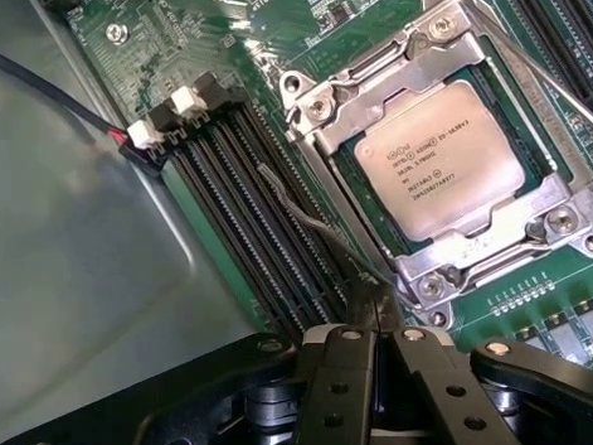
(1) Considering the location of the black-framed metal socket located at (466,28), what displacement along the camera's left/right, up/down and forward/back would the cpu located at (437,159) need to reach it? [millimetres] Use signs: + is left and up and forward. Format: JSON
Solution: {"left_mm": -7, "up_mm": 39, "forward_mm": -7}
(2) Hey, can you tell me if the cpu is narrower than 30 mm? Format: JSON
Solution: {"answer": false}
